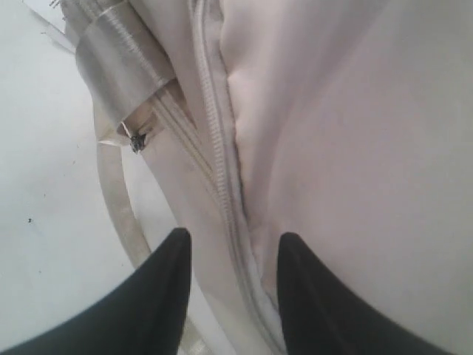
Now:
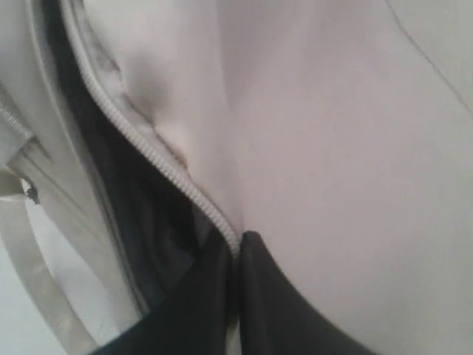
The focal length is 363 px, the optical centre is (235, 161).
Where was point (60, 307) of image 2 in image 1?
[139, 246]
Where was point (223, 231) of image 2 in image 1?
moved
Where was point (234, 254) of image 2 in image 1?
on the gripper
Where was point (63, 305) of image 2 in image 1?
[142, 245]
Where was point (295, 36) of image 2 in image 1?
[394, 13]
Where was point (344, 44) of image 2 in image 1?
[443, 25]
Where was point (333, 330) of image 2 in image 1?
on the gripper
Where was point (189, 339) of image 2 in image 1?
on the gripper
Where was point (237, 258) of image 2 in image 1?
on the gripper
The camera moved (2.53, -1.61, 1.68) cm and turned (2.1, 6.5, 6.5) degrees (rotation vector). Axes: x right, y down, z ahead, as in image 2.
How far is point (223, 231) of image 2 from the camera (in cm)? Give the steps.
In image 1: it moved, so can't triangulate
Depth ≈ 10.8 cm
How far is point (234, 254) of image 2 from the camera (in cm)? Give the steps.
In image 1: it moves with the camera, so can't triangulate
Depth ≈ 10.3 cm
